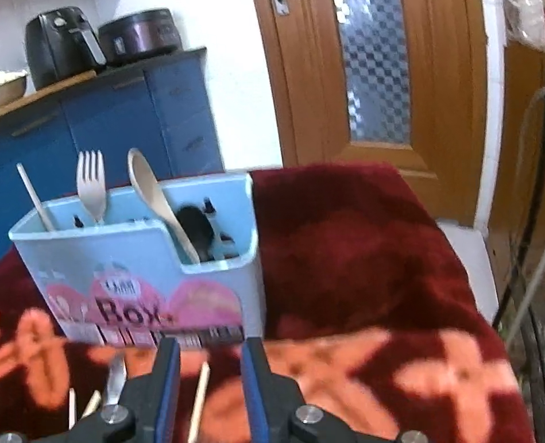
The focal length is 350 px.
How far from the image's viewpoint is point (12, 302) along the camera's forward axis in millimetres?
327

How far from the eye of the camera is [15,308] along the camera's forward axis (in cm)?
32.1

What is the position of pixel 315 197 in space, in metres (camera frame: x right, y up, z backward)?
(0.053, 0.029, -0.433)

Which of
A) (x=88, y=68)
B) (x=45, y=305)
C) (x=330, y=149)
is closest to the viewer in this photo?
(x=45, y=305)

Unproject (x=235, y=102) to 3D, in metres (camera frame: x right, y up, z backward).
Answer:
(-0.147, 0.520, -1.473)

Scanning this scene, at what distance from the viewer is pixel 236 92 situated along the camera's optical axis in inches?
56.91

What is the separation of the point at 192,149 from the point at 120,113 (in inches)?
17.13

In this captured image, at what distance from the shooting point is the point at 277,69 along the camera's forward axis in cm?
133.4

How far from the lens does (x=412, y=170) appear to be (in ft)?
4.478

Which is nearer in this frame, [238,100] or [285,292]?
[285,292]

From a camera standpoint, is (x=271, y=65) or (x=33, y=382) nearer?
(x=33, y=382)

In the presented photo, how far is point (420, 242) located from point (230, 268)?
198 mm

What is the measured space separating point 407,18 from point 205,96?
35.56 inches

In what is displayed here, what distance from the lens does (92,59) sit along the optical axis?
3.148ft

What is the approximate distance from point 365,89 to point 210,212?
3.977ft

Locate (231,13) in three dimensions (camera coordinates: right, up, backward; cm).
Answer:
(-12.9, 85.4, -125.5)

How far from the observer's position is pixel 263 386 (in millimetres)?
86

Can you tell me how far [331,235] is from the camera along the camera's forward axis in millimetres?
357

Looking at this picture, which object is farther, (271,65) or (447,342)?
(271,65)

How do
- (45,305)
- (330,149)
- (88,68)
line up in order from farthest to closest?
(330,149), (88,68), (45,305)

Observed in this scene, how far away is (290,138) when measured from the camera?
1481mm

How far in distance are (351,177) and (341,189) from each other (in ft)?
0.121

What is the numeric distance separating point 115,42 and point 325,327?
1.335m
